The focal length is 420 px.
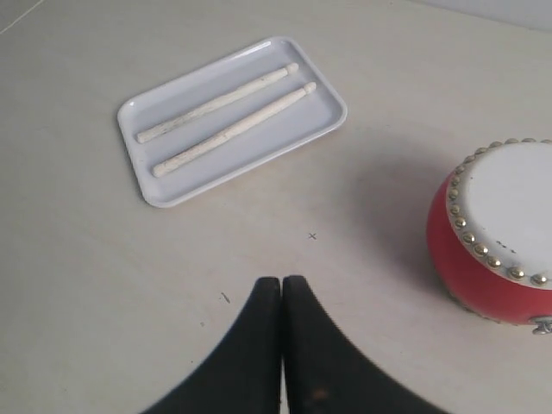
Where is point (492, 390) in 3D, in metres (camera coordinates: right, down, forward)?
(0.171, 0.157, 0.337)

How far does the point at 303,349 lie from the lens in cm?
8.0

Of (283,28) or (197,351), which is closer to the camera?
(197,351)

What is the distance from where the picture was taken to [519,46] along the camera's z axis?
524 millimetres

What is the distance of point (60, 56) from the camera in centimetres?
67.1

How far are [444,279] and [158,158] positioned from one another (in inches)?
13.88

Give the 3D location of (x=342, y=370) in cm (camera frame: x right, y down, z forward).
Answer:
(1.2, 3.0, 7.2)

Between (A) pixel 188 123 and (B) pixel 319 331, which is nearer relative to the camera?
(B) pixel 319 331

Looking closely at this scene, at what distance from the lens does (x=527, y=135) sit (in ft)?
1.49

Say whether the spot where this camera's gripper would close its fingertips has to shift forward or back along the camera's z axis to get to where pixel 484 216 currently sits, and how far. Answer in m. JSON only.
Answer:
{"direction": "forward", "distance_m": 0.182}

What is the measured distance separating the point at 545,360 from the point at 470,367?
0.06m

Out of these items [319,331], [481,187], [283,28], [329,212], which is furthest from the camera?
[283,28]

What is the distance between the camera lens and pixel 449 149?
0.46 meters

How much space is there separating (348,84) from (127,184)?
300 mm

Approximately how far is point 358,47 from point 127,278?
1.336 ft

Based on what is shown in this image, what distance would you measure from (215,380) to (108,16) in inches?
29.87

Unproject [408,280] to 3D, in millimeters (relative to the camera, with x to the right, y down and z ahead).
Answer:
(124, 83, 394)

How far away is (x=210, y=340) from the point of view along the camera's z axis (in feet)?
1.30

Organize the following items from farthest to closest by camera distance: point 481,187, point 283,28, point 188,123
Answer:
point 283,28 > point 188,123 > point 481,187

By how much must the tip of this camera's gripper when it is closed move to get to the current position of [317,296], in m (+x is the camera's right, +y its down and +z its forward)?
(0.040, 0.066, 0.282)

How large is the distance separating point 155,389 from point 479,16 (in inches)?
22.80

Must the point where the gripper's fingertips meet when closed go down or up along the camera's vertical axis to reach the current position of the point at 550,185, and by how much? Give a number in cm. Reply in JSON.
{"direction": "up", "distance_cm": 3.8}

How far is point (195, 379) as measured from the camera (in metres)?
0.07

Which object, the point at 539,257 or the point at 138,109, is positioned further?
the point at 138,109

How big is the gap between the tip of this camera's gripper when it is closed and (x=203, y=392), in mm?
55

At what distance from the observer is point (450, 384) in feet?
1.13

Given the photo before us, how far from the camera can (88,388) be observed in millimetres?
393
